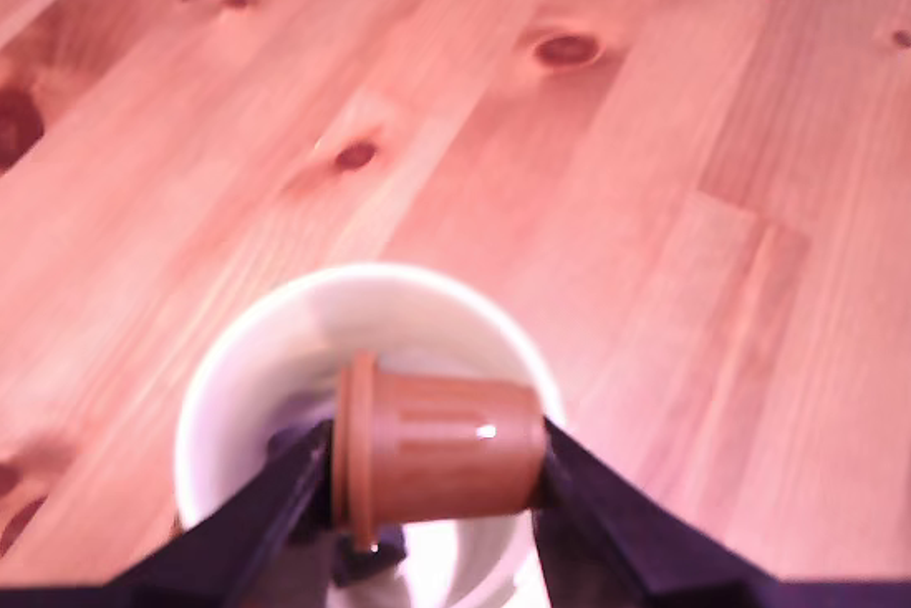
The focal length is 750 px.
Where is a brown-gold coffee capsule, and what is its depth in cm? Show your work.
Location: (436, 443)
Endpoints: (333, 450), (545, 450)
Apparent size = 545 - 333 = 212 px
Actual size: about 3.1 cm
Distance = focal length * actual size / apparent size = 750 * 3.1 / 212 = 11.0 cm
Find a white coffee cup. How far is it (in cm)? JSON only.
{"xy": [221, 386], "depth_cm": 16.8}
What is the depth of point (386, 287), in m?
0.180
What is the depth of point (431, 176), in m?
0.292
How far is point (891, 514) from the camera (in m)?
0.233
